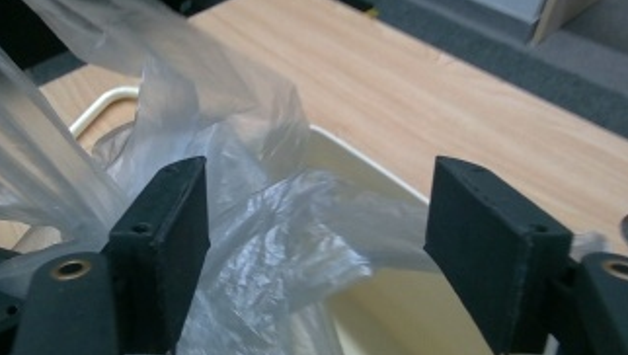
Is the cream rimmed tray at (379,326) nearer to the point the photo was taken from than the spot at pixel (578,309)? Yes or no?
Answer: no
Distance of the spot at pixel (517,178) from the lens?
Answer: 37.2 centimetres
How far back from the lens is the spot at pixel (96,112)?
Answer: 43.7 centimetres
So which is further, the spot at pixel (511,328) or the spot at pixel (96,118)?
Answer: the spot at pixel (96,118)
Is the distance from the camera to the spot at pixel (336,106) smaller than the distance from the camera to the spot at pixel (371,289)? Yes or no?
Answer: no
